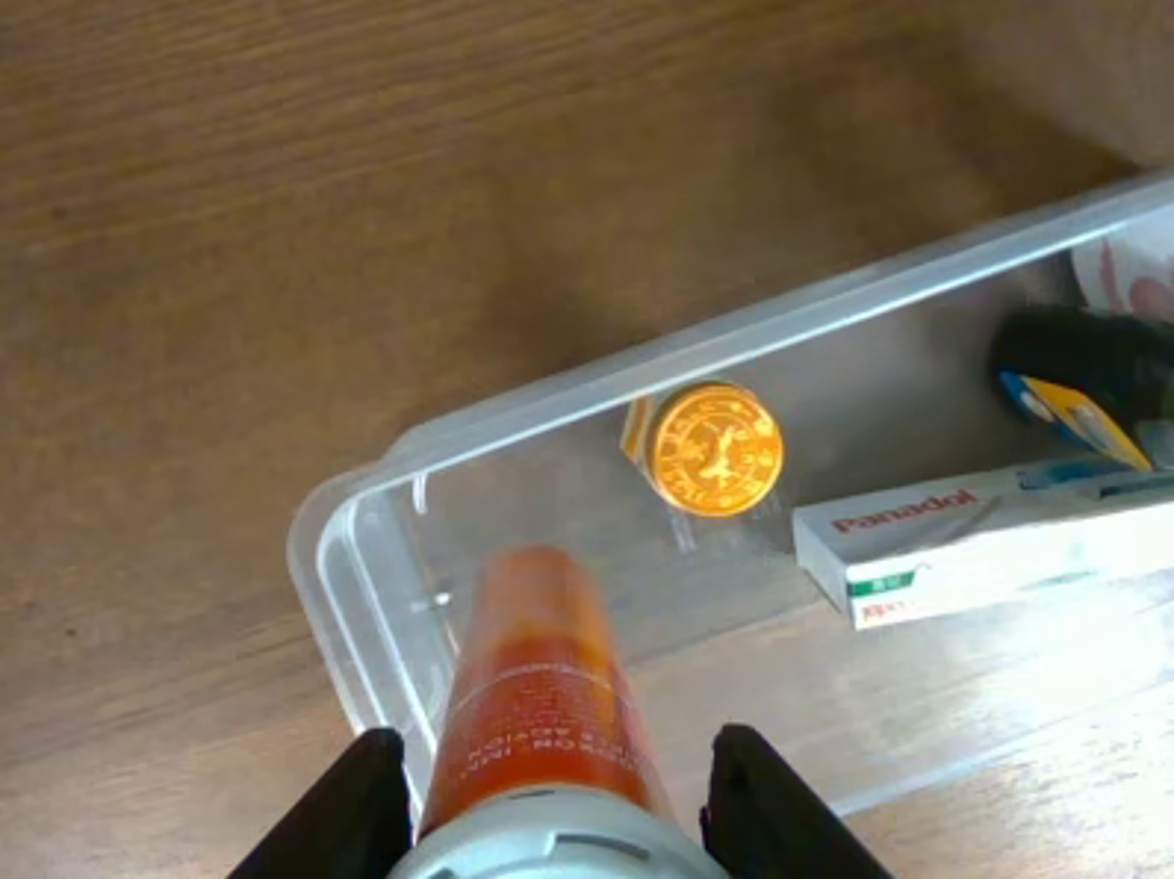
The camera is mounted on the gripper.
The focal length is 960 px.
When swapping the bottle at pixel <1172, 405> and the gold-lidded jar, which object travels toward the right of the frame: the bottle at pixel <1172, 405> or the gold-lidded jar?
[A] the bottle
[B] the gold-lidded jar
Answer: B
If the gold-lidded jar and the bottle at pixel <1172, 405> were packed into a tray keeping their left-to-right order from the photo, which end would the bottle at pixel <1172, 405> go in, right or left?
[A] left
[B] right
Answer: B
